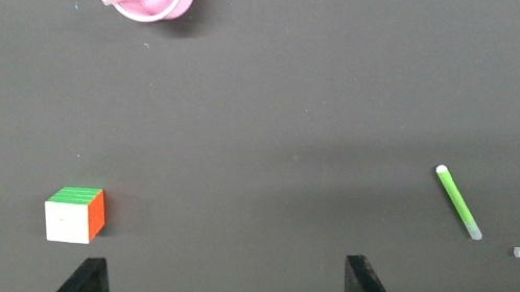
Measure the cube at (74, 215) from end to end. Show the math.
Real size ≈ 8.0 cm
Endpoints: (45, 215), (103, 215)
Size in the image = 103 - 45 = 58 px
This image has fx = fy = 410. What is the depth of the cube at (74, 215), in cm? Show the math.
Depth = focal length × real size / size in the image = 410 × 8.0 / 58 = 56.6 cm
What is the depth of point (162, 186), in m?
0.613
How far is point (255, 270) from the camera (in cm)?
64.1
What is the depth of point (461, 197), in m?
0.591
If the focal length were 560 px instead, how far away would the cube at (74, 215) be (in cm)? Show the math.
Depth = focal length × real size / size in the image = 560 × 8.0 / 58 = 77.2 cm
